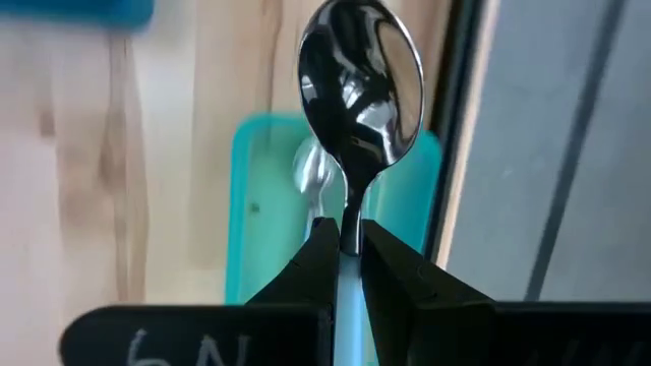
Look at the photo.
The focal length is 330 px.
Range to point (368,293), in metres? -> Measured from the camera, point (368,293) is 0.088 m away.
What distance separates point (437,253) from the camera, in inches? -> Seen from the camera, point (437,253) lies at a depth of 11.7 in.
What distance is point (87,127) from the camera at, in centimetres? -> Seen from the camera, point (87,127) lies at a depth of 22.7 cm.
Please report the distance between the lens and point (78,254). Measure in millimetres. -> The range from the camera to point (78,254) is 244 mm.
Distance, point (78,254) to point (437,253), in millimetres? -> In the real scene, point (78,254) and point (437,253) are separated by 290 mm, point to point.
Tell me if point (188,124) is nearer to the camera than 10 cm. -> no
